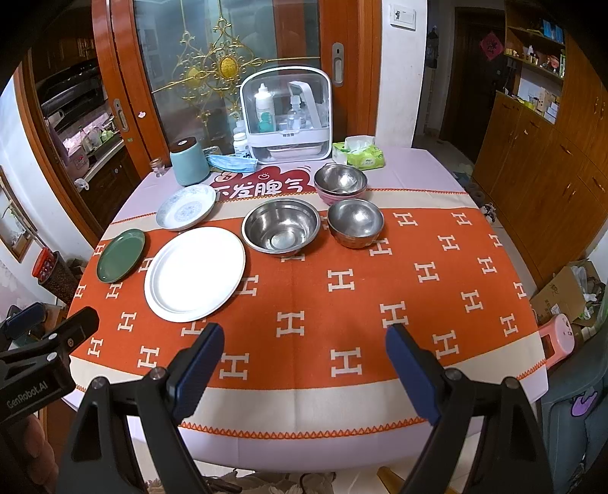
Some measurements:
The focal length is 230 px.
Query: Which one is more distant from the lens: pixel <433, 138> or pixel <246, 284>? Answer in JSON.
Result: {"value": "pixel <433, 138>"}
Query: Which one is more distant from the lens: pixel <110, 235> or pixel <225, 328>? Answer in JSON.
Result: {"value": "pixel <110, 235>"}
Query: Which one is more distant from the lens: pixel <474, 195> or pixel <163, 226>? Answer in JSON.
Result: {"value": "pixel <474, 195>"}
Query: Is the gap between the camera and pixel <489, 224> smaller than 30 cm? Answer in JSON.
Result: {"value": false}
Query: how far is it pixel <246, 284> to pixel <433, 138>
Report lengths in centimeters. Answer in JSON.
Result: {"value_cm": 342.6}
Query: I'd like to know the distance between pixel <225, 328> and pixel <110, 235>. Report lengths in centimeters. Answer in JSON.
Result: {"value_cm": 54.9}
